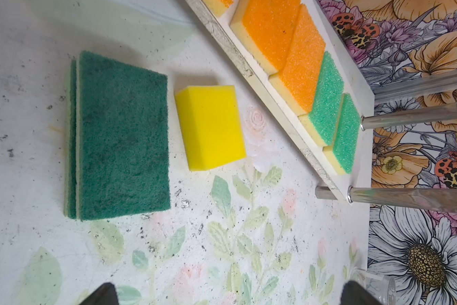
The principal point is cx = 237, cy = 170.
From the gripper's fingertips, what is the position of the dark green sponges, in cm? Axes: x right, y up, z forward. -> (-8.3, 7.3, 8.8)
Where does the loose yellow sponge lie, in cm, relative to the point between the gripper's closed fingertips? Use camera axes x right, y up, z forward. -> (-2.1, 9.0, 16.3)
